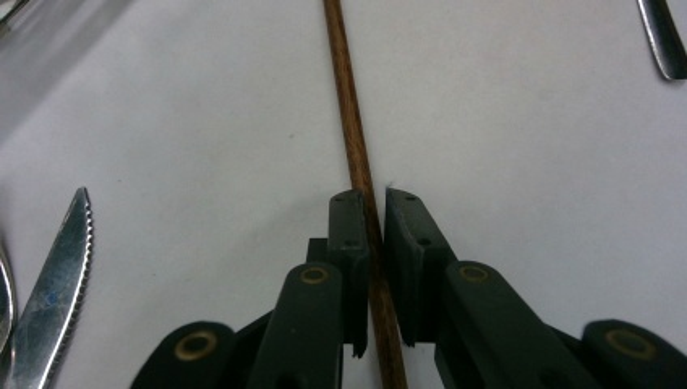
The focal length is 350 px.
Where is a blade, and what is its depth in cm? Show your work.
Location: (49, 316)
Edge pixels: (36, 284), (79, 303)
Size in pixels = sqrt((79 - 36)^2 + (303 - 284)^2) = 47 px
True size ≈ 1.4 cm
Depth = focal length * true size / size in pixels = 350 * 1.4 / 47 = 10.4 cm
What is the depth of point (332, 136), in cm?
11.6
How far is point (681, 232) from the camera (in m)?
0.11
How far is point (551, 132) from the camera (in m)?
0.12
